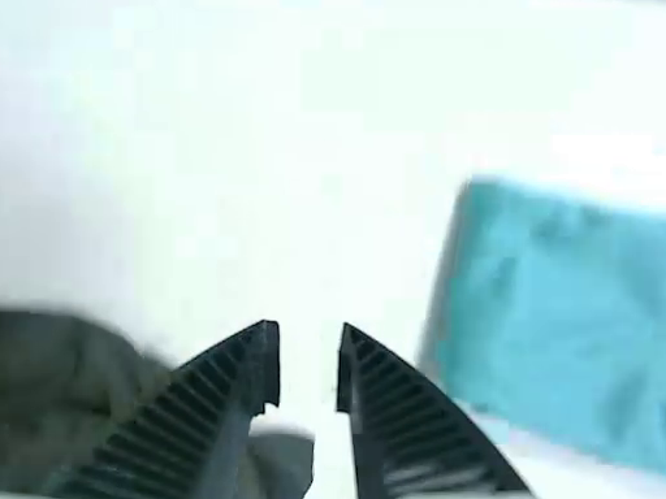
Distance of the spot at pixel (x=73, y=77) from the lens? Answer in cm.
About 35.8 centimeters.
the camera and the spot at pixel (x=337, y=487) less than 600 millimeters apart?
Yep.
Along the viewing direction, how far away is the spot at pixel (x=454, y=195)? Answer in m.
About 0.350 meters.
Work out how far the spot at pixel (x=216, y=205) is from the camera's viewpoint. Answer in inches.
About 13.4 inches.
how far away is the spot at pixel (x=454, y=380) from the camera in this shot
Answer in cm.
About 29.6 centimeters.
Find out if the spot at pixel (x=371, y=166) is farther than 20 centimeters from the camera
Yep.
